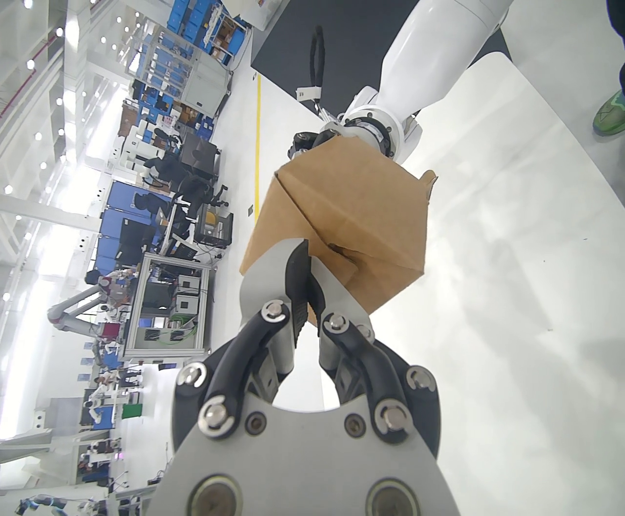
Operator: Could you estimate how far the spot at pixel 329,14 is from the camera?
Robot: 73.5 centimetres
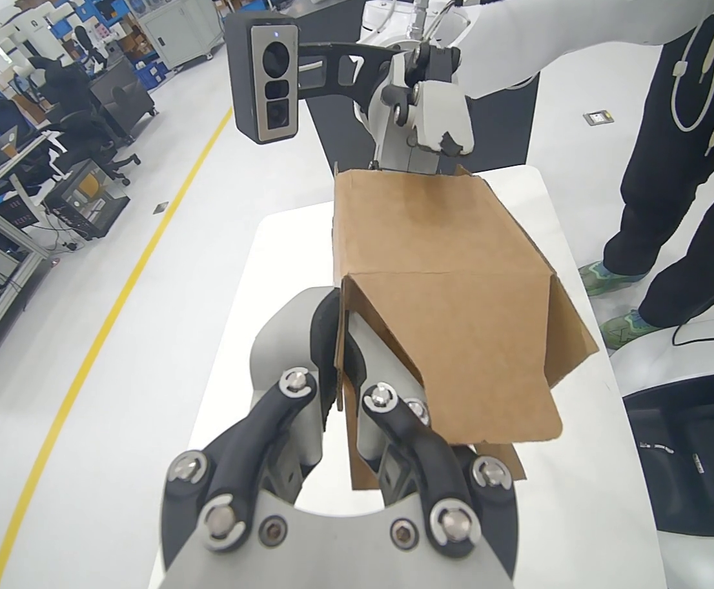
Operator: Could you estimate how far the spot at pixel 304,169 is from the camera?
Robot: 207.4 centimetres
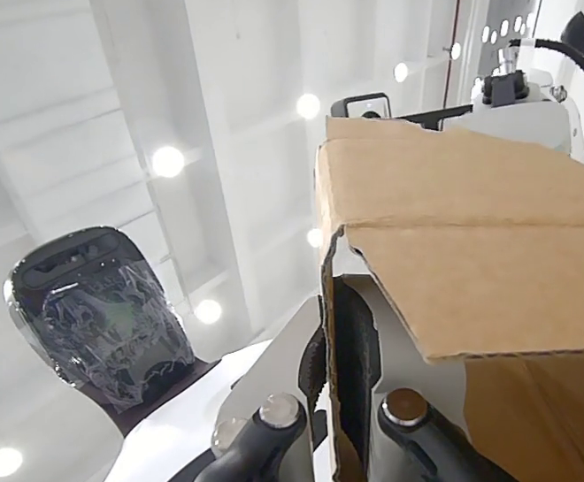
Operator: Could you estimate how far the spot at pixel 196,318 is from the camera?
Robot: 484.9 centimetres
